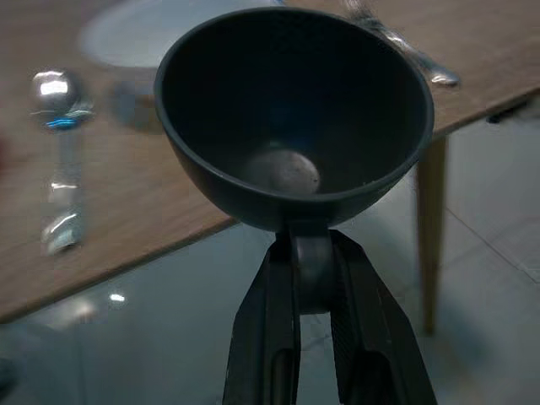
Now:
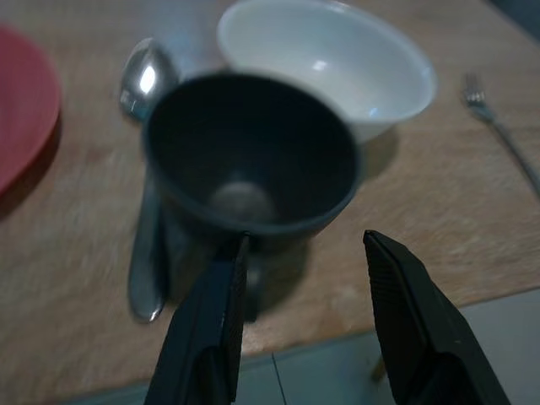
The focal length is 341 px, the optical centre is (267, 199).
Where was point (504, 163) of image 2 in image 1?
hidden
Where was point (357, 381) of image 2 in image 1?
hidden
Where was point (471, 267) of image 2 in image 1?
hidden
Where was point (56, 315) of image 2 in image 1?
out of view
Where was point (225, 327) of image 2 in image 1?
on the gripper
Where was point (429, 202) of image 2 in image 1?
hidden
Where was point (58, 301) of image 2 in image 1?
out of view
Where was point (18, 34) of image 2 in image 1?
out of view
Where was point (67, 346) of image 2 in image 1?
out of view
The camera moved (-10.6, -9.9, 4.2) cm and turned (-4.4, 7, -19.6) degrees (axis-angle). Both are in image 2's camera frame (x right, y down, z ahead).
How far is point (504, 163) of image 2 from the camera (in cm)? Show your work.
Same point in image 1: hidden, so can't triangulate
Depth ≈ 26.5 cm
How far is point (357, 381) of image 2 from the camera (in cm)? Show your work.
Same point in image 1: hidden, so can't triangulate
Depth ≈ 82.8 cm
